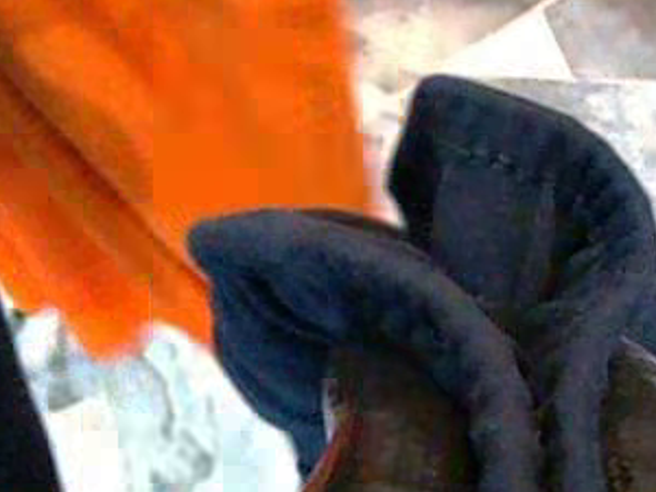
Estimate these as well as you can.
The spot at pixel [501, 97] is how far from the spot at pixel [475, 366] in meters? About 0.040 m
Estimate the camera's range to the spot at pixel [504, 438]. (Unit: meters) About 0.062 m
i need the depth for the spot at pixel [626, 99]
(Unit: meters) About 0.902 m
Which is at less depth: the spot at pixel [578, 57] or the spot at pixel [648, 429]? The spot at pixel [648, 429]
Which sits in front relative to the camera, the spot at pixel [501, 97] or the spot at pixel [475, 366]? The spot at pixel [475, 366]
Let me know the depth of the spot at pixel [366, 248]. (Unit: meters) About 0.090 m
